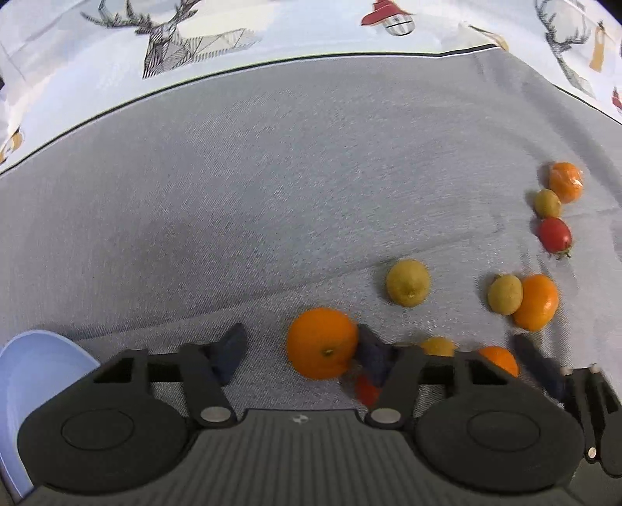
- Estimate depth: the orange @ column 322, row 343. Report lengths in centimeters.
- about 12.8 centimetres
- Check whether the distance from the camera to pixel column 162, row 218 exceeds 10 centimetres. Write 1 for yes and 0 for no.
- 1
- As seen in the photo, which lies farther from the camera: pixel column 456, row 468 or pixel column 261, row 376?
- pixel column 261, row 376
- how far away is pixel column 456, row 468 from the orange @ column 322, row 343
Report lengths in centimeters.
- about 9.1 centimetres
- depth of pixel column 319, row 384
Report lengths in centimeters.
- about 14.9 centimetres
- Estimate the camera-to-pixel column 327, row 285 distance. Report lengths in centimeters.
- about 16.2 centimetres
